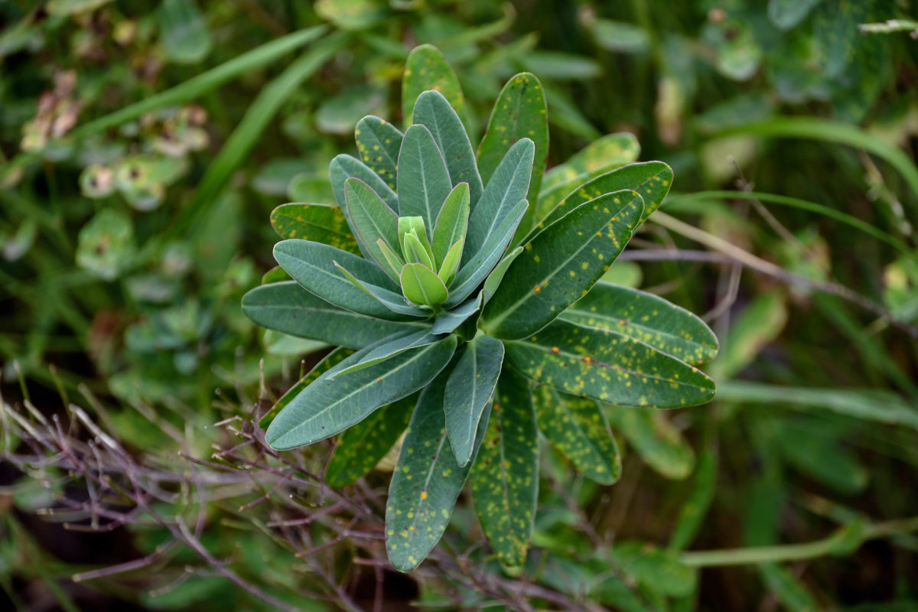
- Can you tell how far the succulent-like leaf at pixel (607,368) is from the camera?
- 0.226 m
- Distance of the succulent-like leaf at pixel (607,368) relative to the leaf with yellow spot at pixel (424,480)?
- 0.052 m
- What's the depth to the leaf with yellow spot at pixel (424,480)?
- 0.227 m
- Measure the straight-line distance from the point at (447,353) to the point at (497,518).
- 0.046 m
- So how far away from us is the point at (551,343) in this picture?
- 0.236 m
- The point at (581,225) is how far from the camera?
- 0.216 m
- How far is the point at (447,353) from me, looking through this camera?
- 0.230 m
